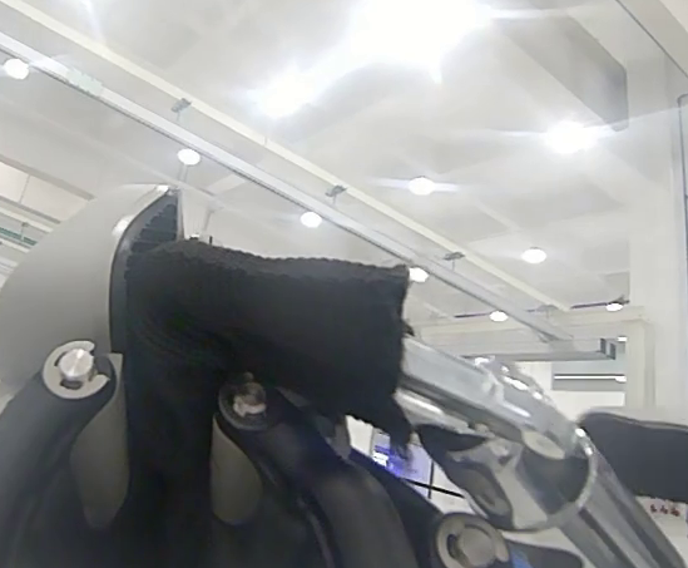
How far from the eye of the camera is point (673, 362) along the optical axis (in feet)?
23.992

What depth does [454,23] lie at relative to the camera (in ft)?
23.009

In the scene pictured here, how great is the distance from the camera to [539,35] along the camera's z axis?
7.435 meters

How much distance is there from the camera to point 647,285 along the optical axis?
25.260ft

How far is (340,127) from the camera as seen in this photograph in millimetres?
7744

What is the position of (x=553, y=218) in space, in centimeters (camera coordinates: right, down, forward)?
(288.7, -93.6, 940.6)

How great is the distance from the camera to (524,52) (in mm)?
7340

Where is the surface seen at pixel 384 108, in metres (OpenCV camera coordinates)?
(0.493, -2.161, 7.646)

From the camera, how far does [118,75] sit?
511.6 cm

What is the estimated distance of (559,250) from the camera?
31.655 feet

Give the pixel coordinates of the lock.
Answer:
(505, 450)
